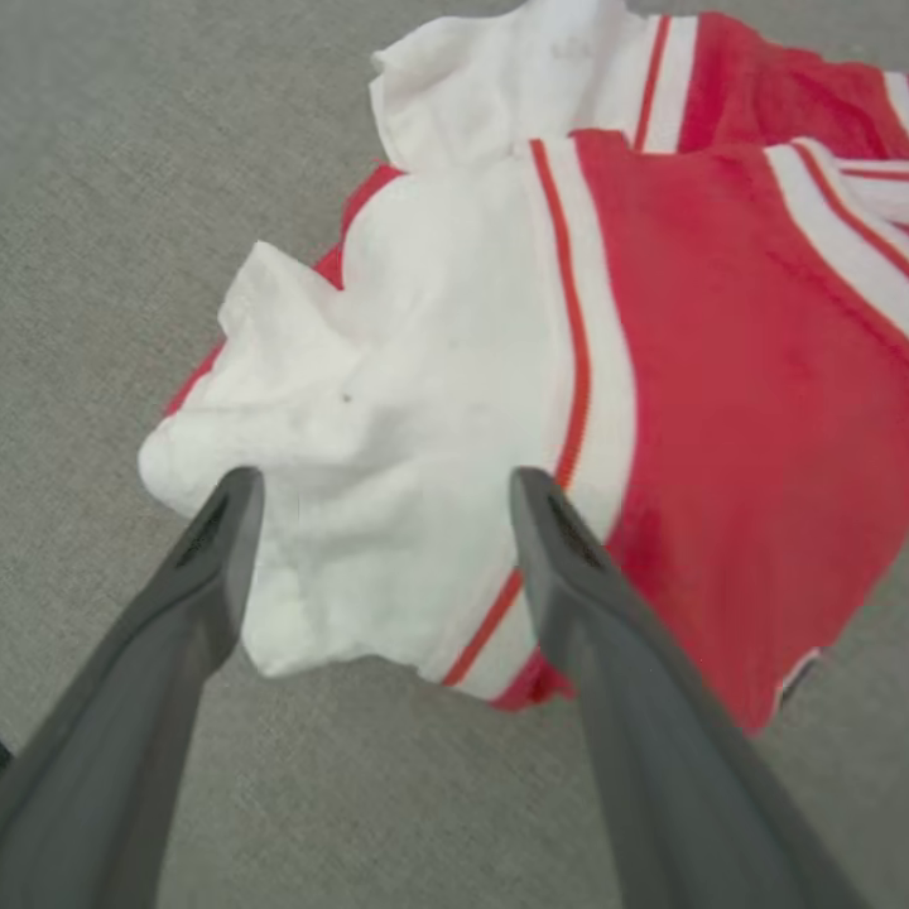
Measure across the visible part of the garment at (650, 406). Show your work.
True span ~ 15.8 cm
Endpoints: (340, 234), (902, 546)
Apparent span = sqrt((902 - 340)**2 + (546 - 234)**2) = 643 px
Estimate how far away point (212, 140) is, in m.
0.223
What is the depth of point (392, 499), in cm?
13.1
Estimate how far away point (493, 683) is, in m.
0.143
